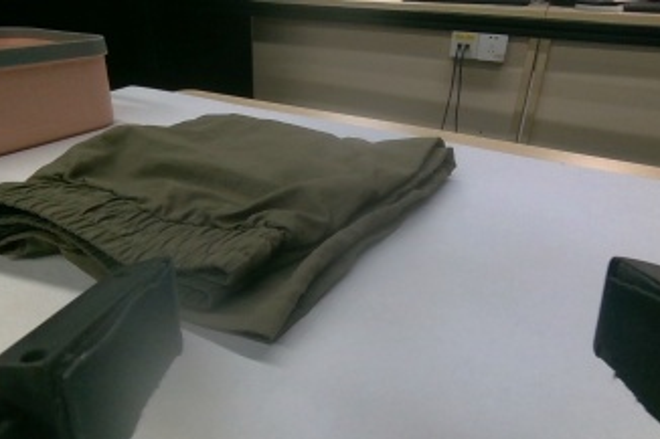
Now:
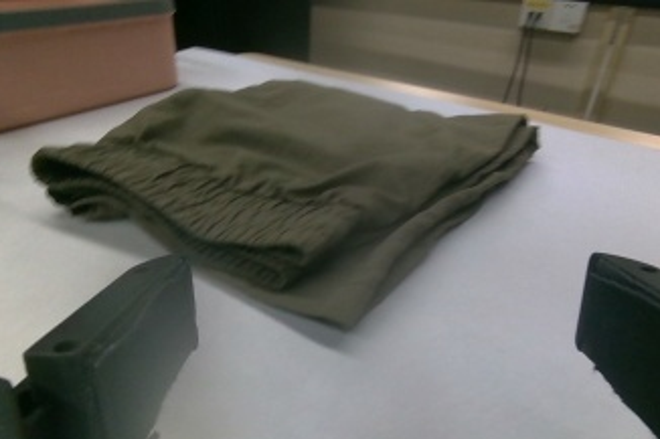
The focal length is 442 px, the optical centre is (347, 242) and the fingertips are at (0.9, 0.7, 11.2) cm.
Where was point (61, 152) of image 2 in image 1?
out of view
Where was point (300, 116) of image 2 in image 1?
[232, 147]
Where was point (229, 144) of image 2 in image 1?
[161, 177]
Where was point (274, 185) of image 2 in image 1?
[202, 212]
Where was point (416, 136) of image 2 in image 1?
[341, 161]
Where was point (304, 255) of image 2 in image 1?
[228, 275]
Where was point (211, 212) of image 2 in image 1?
[141, 241]
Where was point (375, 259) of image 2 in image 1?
[297, 275]
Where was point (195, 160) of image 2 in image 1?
[126, 193]
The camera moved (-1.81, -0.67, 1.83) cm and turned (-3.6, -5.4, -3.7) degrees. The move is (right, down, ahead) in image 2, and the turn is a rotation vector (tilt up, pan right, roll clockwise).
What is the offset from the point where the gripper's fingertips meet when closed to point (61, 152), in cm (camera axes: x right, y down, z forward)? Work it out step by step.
Same point in image 1: out of view, so can't triangulate
Depth ≈ 24.6 cm
Right of the camera ≈ -16.1 cm
Down from the camera ≈ -5.0 cm
Offset = (right, down, depth) - fingertips = (-16.1, -5.0, 24.6) - (0.9, 0.7, 11.2) = (-17.0, -5.7, 13.4) cm
Between the fingers? no
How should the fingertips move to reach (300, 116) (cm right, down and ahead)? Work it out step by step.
Same point in image 1: (232, 147)
Lens distortion: small
Corrected for the turn = (232, 147) rotated by (3.6, 5.4, 3.7) degrees = (281, 114)
Shift in x = 281 - 300 = -19 px
Pixels from centre = 281 - 347 = -66 px
Depth = (focal length × move right - pixels from centre × move ahead) / shift = (442 × (-1.81) - (-66) × 1.83) / (-19) = (-800.02 - (-120.78)) / (-19) = -679.24 / (-19) = 35.7 cm
Right of the camera = (x - centre x) × depth / focal length = (300 - 347) × 35.7 / 442 = -3.8 cm
Down from the camera = (y - centre y) × depth / focal length = (116 - 242) × 35.7 / 442 = -10.2 cm
Offset = (right, down, depth) - fingertips = (-3.8, -10.2, 35.7) - (0.9, 0.7, 11.2) = (-4.7, -10.9, 24.5) cm
Between the fingers? no
